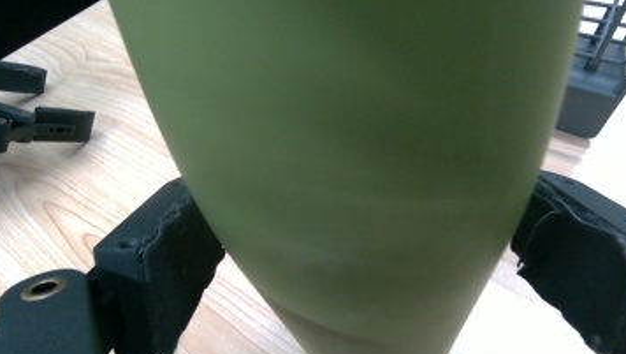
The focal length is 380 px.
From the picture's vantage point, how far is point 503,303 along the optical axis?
18.5cm

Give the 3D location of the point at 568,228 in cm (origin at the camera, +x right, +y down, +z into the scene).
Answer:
(5.1, 1.0, 7.3)

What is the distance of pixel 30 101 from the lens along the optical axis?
0.353 meters

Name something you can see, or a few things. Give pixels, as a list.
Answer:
- green bottle [350,132]
- basket [619,36]

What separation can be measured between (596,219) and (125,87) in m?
0.362

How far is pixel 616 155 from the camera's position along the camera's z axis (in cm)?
22.3

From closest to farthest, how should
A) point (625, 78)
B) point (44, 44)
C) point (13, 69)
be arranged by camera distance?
point (625, 78) → point (13, 69) → point (44, 44)

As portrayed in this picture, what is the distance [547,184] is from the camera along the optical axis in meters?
0.081

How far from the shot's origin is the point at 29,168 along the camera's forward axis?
0.300 metres

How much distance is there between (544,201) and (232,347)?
6.61 inches

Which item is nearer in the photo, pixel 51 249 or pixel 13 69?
pixel 51 249

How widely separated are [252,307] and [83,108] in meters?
0.244

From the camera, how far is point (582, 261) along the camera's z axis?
2.75 inches

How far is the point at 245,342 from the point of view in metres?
0.197

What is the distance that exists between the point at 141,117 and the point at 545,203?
0.307 meters

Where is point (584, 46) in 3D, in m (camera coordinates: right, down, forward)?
(0.175, -0.084, 0.233)

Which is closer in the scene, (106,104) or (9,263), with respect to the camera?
(9,263)

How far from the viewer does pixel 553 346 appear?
6.73 inches
